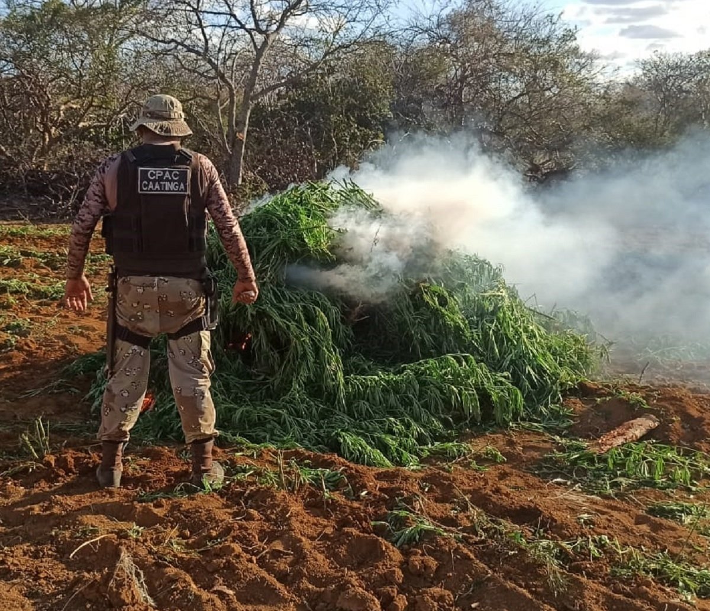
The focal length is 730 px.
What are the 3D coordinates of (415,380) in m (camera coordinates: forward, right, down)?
(4.98, 0.41, 0.51)

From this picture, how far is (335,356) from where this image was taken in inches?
194

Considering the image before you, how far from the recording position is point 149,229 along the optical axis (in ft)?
11.5

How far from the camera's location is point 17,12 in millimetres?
12312

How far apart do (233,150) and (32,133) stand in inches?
136

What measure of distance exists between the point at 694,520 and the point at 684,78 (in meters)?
17.8

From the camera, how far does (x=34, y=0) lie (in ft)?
40.7

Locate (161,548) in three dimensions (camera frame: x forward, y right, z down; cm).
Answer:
(307, -81, 102)

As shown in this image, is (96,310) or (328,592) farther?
(96,310)

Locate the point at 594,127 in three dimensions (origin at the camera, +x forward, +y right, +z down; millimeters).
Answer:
(15891, 5204, -3863)

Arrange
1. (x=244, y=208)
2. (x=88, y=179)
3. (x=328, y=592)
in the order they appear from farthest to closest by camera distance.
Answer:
(x=88, y=179) > (x=244, y=208) > (x=328, y=592)

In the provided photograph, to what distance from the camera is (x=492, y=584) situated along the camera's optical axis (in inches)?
116

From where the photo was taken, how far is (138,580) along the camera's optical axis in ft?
9.42

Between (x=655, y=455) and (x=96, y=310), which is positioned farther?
(x=96, y=310)

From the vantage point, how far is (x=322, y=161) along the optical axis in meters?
13.6

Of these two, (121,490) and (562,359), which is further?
(562,359)

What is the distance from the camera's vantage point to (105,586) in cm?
281

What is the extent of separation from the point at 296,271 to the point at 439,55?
11.2 meters

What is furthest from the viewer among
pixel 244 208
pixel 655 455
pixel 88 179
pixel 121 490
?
pixel 88 179

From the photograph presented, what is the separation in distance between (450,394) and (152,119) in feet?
8.54

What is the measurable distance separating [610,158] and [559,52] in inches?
106

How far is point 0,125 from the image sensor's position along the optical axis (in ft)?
40.9

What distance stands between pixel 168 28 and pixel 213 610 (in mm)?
11232
